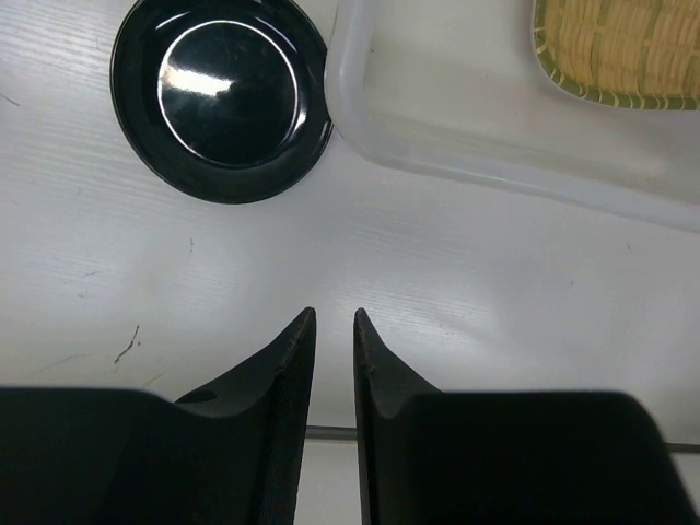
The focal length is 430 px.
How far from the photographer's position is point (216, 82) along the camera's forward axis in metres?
0.296

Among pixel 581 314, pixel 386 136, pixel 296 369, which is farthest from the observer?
pixel 581 314

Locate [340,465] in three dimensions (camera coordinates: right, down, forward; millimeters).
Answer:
(-10, 210, 451)

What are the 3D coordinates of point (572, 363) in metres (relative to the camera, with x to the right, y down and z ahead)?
(0.254, 0.111, 0.487)

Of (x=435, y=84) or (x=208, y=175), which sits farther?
(x=435, y=84)

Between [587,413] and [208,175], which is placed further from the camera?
[208,175]

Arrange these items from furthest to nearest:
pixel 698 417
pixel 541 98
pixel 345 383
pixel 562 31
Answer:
pixel 698 417, pixel 345 383, pixel 541 98, pixel 562 31

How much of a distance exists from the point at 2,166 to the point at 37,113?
0.045 m

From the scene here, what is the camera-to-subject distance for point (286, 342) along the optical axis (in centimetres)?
11.2

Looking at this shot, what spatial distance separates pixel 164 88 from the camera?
287mm

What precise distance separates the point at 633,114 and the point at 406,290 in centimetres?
26.2

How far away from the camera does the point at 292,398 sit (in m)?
0.093

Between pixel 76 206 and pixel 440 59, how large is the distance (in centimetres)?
29.4

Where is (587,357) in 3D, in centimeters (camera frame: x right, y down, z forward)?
(27.3, 10.4, 48.9)

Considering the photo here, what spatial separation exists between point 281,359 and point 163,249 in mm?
273

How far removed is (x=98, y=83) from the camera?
0.286 metres

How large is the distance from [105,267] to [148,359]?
87 millimetres

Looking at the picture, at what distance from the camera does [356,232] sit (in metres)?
0.368

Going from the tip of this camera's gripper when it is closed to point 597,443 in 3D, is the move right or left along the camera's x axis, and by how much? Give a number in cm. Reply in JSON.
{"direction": "right", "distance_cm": 2.4}

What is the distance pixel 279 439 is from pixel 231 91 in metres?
0.281

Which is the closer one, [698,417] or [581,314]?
[581,314]

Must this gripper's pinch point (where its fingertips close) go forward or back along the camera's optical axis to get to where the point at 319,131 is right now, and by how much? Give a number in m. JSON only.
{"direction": "forward", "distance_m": 0.167}

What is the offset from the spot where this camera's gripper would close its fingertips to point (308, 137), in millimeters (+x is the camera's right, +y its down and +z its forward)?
(-24, -112, 167)

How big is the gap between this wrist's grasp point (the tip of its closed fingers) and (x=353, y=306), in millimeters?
244

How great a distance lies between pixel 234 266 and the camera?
13.89 inches

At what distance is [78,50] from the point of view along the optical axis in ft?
0.910

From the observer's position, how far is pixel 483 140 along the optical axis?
1.190 ft
